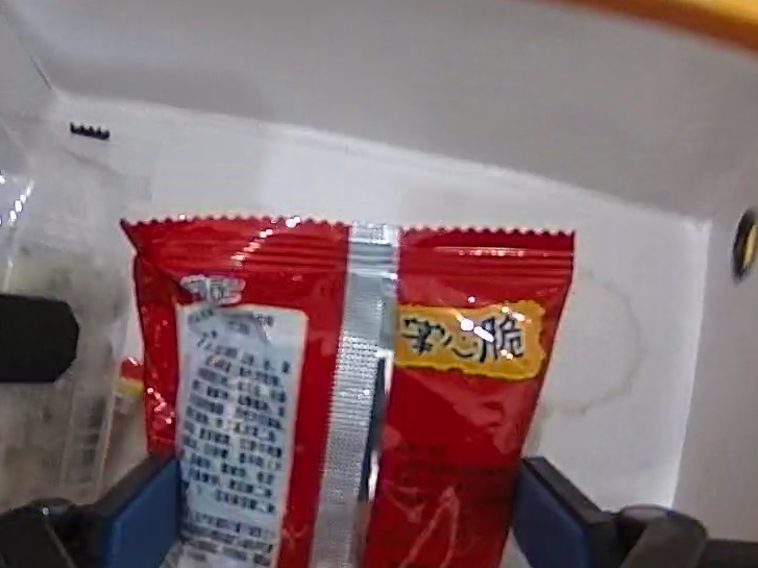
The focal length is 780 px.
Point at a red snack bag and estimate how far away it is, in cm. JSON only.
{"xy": [445, 376], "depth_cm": 13.7}
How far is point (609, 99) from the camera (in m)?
0.235
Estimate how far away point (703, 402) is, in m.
0.247
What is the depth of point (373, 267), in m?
0.141
